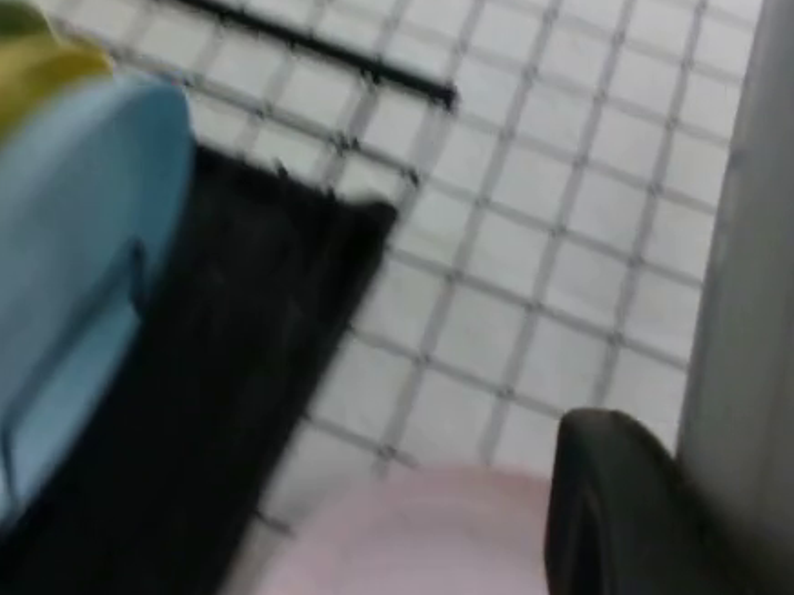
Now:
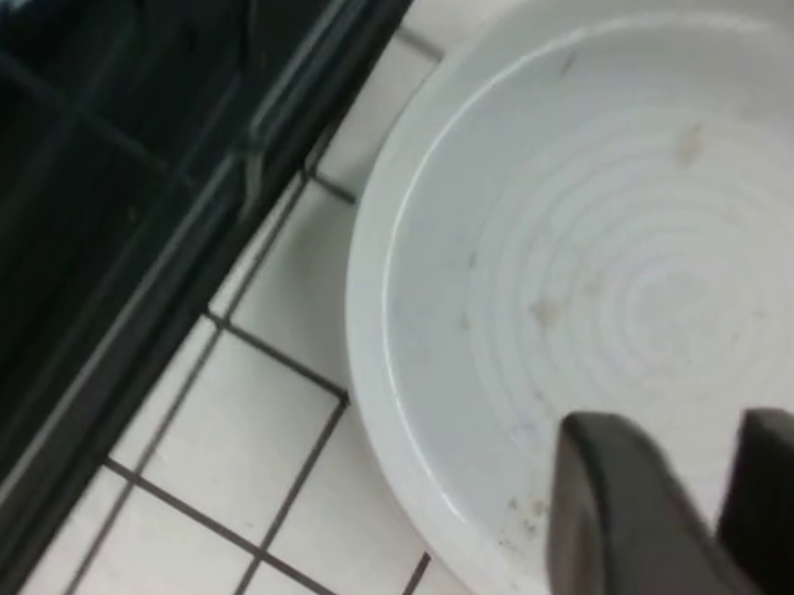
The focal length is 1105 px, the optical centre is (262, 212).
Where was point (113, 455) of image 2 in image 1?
out of view
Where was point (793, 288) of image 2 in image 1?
out of view
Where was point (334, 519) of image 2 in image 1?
out of view
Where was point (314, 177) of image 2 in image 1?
out of view
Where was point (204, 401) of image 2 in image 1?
out of view
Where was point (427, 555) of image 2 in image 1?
out of view
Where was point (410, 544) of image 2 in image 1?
out of view
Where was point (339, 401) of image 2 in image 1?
out of view
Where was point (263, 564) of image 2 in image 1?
out of view
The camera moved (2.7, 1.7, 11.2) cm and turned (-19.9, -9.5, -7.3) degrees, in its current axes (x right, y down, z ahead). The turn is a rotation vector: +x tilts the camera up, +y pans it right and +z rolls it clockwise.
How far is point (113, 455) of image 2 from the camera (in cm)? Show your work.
Match in image 1: out of view, so can't triangulate
Depth by eye ≈ 31.1 cm
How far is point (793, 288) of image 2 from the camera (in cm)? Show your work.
Match in image 1: out of view, so can't triangulate
Depth by eye ≈ 32.6 cm
